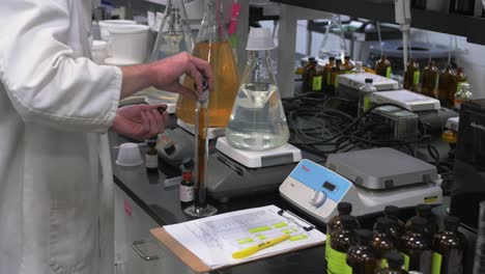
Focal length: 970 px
The white plastic container at (x=129, y=44) width, in cm? -> 15 cm or so.
Compute the depth of the yellow highlighter marker at (x=259, y=247) in camera coordinates. Answer in cm. -> 213 cm.
closest to cam between the bottle with black cap at (x=382, y=240) and the white plastic container at (x=129, y=44)? -> That's the bottle with black cap.
How long is the yellow highlighter marker at (x=259, y=247), measured along its longest visible side, in cm? -> 13 cm, roughly.
